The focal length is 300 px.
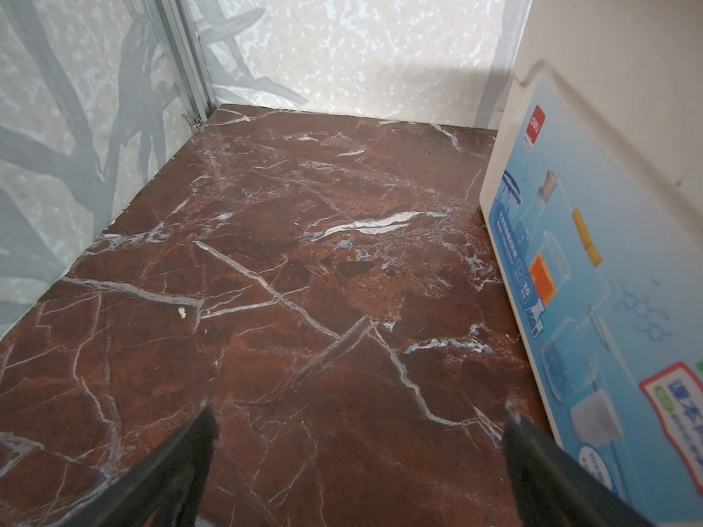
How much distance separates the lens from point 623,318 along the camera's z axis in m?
0.11

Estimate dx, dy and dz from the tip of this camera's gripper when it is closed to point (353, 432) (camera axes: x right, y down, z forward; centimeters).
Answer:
(0.0, 3.3, 6.3)

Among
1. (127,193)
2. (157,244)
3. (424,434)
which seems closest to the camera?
(424,434)

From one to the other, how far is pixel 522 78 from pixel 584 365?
0.528ft

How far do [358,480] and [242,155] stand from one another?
295 mm

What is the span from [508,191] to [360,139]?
19.1cm

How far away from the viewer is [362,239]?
244mm

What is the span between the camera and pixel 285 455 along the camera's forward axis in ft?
0.49

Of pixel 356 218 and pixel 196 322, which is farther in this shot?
pixel 356 218

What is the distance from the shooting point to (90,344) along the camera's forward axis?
0.18 metres

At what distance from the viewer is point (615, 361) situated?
112mm

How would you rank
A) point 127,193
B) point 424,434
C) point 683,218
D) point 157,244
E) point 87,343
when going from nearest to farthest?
point 683,218 → point 424,434 → point 87,343 → point 157,244 → point 127,193

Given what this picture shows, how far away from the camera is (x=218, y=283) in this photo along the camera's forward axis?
21.5 centimetres

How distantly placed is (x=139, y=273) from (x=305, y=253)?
4.74 inches

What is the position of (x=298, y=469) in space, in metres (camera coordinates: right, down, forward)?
(-0.026, 0.095, 0.147)

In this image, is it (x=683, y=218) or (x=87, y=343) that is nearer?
(x=683, y=218)

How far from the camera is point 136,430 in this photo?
0.16m

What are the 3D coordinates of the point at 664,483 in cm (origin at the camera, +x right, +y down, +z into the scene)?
(9.9, 6.5, 9.2)

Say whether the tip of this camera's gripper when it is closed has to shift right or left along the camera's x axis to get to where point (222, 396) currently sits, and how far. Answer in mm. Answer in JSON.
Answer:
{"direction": "left", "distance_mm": 73}

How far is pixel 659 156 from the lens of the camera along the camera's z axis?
0.09 m

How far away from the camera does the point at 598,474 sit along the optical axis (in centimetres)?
12.1

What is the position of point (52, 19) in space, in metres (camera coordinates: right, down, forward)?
(-0.248, -0.189, 0.250)

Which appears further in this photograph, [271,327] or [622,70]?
[271,327]

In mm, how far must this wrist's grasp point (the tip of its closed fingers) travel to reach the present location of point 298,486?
74

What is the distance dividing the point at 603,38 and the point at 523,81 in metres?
0.07

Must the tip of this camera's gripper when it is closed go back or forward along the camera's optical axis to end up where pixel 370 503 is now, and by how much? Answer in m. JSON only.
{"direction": "forward", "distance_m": 0.044}
